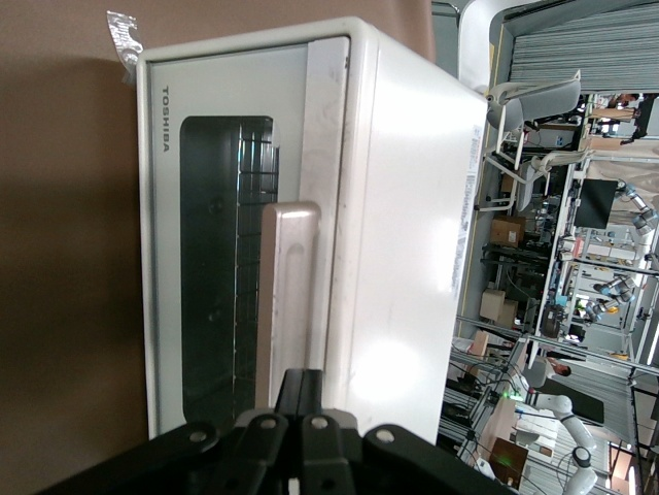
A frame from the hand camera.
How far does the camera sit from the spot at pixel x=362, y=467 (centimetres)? I'd say 9.9 centimetres.
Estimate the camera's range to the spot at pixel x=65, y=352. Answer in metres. It's about 0.286 metres away.
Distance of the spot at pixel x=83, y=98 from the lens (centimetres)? I'd say 27.0 centimetres.
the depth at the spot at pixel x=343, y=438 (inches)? Estimated at 4.1 inches.
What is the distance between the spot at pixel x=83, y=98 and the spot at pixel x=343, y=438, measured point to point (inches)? Estimated: 11.2 inches.
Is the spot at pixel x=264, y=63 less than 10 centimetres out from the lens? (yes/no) No
